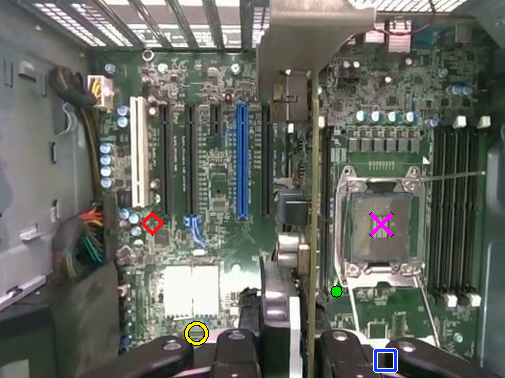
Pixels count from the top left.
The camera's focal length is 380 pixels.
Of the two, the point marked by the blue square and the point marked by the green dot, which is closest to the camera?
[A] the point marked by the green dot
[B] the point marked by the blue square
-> B
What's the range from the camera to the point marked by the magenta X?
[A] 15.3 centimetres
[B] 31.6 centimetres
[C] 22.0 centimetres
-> B
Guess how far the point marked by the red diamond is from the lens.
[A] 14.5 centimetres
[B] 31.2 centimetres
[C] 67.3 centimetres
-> B
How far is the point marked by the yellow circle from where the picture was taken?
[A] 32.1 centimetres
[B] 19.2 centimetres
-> A
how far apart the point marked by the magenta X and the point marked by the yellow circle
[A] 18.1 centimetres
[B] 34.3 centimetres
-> A
